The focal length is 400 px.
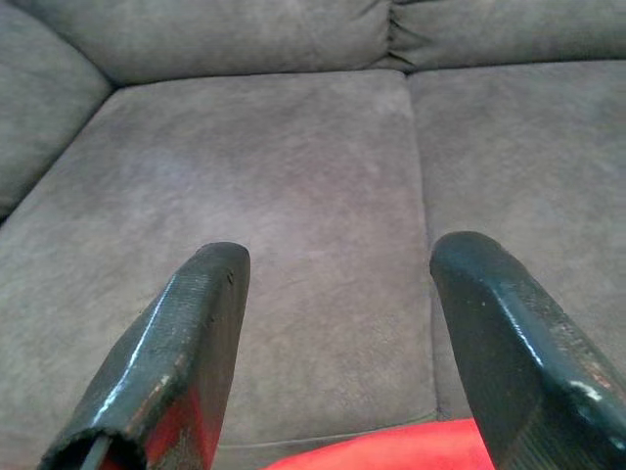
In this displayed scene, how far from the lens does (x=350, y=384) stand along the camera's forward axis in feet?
1.065

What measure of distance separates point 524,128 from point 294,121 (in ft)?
0.878

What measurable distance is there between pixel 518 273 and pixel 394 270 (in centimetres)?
29.3

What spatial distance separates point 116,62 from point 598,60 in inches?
27.21

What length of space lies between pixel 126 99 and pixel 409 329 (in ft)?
1.710

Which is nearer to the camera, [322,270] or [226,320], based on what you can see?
[226,320]

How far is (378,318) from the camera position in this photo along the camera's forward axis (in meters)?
0.343

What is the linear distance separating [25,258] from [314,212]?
29.6 cm

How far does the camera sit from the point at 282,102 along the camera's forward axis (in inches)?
20.65

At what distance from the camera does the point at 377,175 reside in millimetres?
428

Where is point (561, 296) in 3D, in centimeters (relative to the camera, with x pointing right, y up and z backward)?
(20.6, -5.1, -33.4)

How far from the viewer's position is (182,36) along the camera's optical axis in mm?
564

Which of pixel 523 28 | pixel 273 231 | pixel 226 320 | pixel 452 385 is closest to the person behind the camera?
pixel 226 320

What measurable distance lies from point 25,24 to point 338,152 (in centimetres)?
49.3

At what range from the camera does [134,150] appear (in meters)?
0.484

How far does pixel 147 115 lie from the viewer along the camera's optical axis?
539 millimetres

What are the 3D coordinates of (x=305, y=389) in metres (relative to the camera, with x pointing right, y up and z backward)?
(-0.010, -0.126, -0.325)

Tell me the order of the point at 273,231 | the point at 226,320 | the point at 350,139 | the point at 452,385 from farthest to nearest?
the point at 350,139
the point at 273,231
the point at 452,385
the point at 226,320

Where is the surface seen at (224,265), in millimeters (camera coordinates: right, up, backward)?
(-19, -6, -81)

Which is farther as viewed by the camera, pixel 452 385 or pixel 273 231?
pixel 273 231

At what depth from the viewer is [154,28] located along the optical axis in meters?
0.563

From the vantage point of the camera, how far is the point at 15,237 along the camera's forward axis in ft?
1.383

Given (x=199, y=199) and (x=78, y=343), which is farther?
(x=199, y=199)
